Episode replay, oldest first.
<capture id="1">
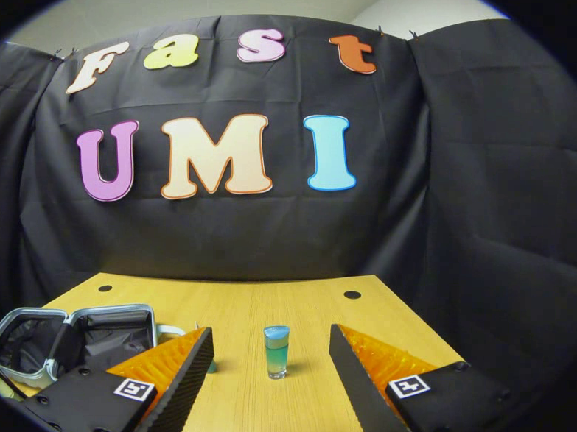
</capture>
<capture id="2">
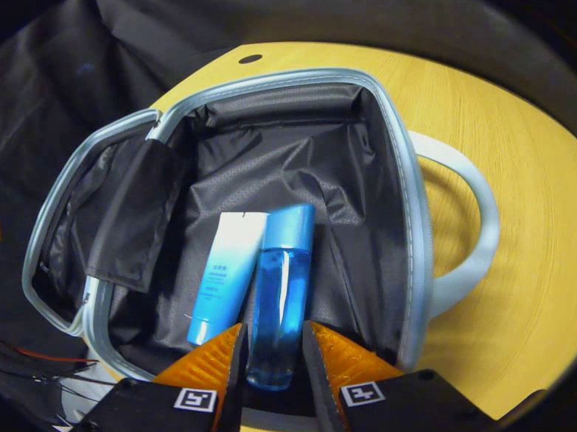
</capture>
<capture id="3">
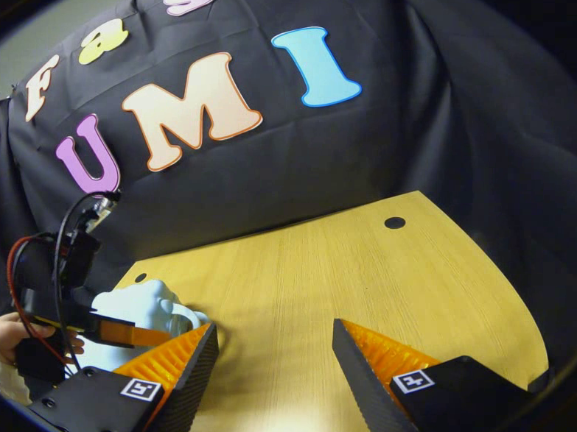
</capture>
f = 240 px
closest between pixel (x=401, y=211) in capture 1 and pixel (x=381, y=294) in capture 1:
pixel (x=381, y=294) in capture 1
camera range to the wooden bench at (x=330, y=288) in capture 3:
0.467 meters
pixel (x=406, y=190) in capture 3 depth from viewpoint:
0.720 meters
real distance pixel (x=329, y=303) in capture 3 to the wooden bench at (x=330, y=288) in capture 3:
0.046 meters
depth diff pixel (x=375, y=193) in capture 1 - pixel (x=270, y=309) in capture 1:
0.237 meters
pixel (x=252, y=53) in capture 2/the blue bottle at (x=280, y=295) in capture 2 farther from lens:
pixel (x=252, y=53) in capture 2
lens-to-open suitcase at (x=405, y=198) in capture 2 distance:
0.124 meters
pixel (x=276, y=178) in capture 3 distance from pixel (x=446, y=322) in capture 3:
0.592 meters
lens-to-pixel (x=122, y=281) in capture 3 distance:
0.750 meters
